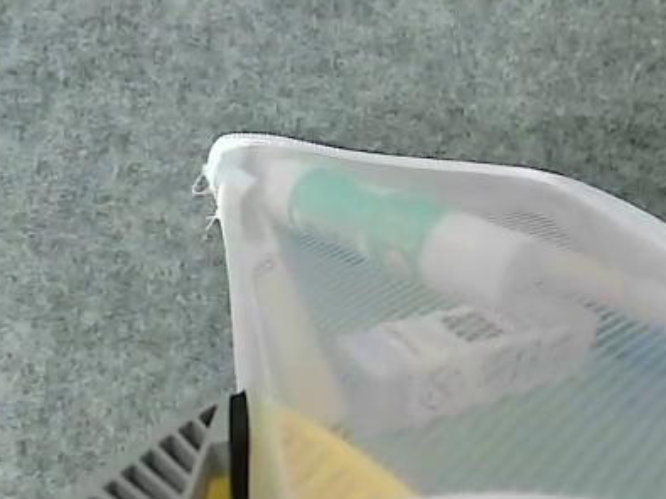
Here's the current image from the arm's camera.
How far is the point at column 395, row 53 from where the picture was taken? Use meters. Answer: The point at column 395, row 53 sits about 0.275 m away.
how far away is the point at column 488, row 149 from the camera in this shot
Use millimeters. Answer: 279 mm, roughly.
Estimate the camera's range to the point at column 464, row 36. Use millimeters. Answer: Maybe 279 mm.
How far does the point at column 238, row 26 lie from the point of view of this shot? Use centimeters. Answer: Roughly 26.7 cm from the viewpoint.
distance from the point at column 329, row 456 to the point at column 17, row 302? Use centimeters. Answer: I'd say 17.7 cm.
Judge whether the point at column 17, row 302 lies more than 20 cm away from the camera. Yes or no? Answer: yes
